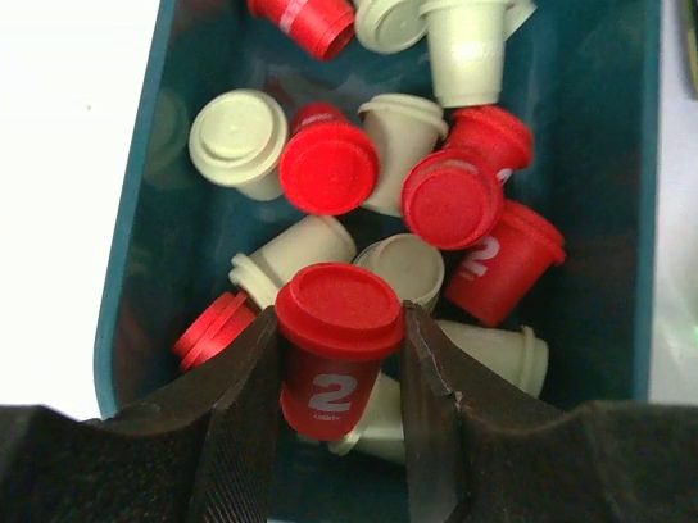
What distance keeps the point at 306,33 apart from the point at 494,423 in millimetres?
185

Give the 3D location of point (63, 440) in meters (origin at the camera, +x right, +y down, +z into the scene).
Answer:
(-0.020, 0.013, 0.035)

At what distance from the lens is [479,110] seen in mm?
190

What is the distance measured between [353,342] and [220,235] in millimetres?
107

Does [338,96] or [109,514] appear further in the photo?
[338,96]

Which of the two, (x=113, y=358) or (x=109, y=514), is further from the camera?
(x=113, y=358)

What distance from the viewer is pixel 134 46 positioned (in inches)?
8.66

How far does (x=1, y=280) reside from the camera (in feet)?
0.672

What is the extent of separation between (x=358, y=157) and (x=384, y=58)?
0.077m

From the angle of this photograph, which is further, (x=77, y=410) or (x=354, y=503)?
(x=77, y=410)

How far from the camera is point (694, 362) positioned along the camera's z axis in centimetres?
21.4

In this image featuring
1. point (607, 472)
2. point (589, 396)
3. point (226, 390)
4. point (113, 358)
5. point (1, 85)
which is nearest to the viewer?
point (607, 472)

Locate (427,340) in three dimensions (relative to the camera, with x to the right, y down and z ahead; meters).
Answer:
(0.017, 0.018, 0.112)

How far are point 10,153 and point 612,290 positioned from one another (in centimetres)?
24.2

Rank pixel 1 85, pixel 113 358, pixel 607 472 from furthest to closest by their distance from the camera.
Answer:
pixel 1 85
pixel 113 358
pixel 607 472

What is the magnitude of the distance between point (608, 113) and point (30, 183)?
23.1 cm

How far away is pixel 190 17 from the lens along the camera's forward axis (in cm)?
16.9

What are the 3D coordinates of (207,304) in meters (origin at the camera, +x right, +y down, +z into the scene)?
(-0.057, 0.017, 0.203)

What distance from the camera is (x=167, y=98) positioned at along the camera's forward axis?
16.1 cm

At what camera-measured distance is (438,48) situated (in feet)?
0.622

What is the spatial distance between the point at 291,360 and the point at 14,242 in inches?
5.94

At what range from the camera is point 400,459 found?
17.5cm

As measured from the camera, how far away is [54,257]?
0.207 meters
